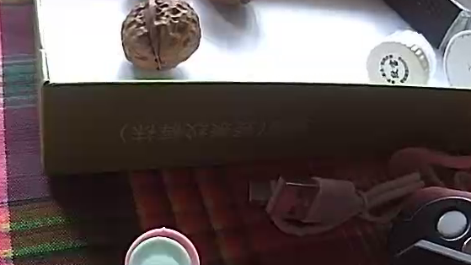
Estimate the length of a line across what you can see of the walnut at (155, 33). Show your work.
Real size ≈ 2.7 cm
Endpoints: (121, 33), (200, 33)
Apparent size = 200 - 121 = 79 px
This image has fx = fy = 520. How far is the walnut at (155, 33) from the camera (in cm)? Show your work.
Distance from the camera = focal length · real size / apparent size = 520 · 2.7 / 79 = 17.8 cm
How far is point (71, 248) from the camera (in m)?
0.14
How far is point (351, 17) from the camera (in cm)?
24.3
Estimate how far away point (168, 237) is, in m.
0.12
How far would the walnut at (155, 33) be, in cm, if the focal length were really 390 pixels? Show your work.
Distance from the camera = focal length · real size / apparent size = 390 · 2.7 / 79 = 13.3 cm
